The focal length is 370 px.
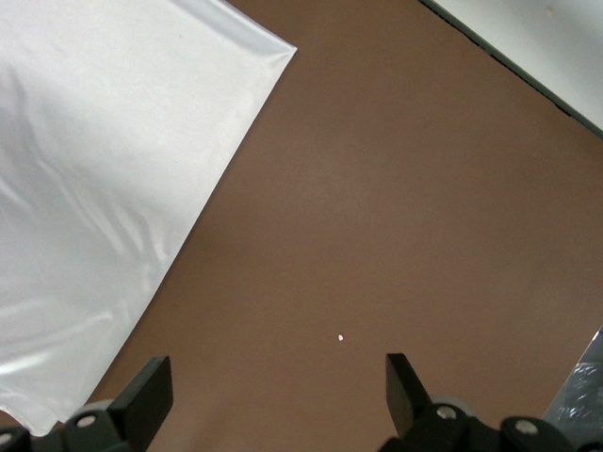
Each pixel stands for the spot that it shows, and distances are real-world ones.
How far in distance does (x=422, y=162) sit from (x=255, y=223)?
0.286m

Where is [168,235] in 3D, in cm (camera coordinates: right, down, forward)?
(-20.5, 1.3, 55.0)

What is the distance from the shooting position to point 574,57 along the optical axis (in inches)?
23.70

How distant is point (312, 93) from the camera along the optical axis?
0.553m

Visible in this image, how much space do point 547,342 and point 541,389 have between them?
0.307 feet

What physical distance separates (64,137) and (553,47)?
0.775 meters

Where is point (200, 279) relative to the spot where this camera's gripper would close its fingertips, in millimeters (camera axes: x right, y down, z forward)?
(-151, 21, 406)

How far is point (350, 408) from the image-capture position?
2.081 feet

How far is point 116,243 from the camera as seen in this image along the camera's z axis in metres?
0.542

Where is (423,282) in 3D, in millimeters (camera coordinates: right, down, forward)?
(204, 94, 619)

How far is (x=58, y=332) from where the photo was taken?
1.799 ft

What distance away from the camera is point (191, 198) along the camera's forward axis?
54.8 cm

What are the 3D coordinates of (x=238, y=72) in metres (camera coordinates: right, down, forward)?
(-0.095, -0.228, 0.533)

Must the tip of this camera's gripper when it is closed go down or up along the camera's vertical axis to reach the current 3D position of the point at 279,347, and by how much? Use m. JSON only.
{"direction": "down", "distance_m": 0.140}

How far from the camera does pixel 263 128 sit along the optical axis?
21.67 inches

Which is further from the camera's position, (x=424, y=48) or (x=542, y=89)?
(x=542, y=89)

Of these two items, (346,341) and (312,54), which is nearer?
(312,54)

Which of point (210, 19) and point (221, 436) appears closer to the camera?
point (210, 19)

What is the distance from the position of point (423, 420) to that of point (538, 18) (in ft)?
2.339

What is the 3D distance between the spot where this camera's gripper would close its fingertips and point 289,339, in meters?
0.456

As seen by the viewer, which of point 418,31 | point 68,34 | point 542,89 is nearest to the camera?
point 68,34

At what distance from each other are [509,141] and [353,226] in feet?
0.980

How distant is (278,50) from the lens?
536mm

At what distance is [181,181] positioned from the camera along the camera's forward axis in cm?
54.3

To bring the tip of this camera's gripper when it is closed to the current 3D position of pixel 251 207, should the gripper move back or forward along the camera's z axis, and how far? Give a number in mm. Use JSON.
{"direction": "forward", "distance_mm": 400}

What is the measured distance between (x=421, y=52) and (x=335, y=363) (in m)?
0.526

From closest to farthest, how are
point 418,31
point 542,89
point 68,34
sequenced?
point 68,34
point 418,31
point 542,89
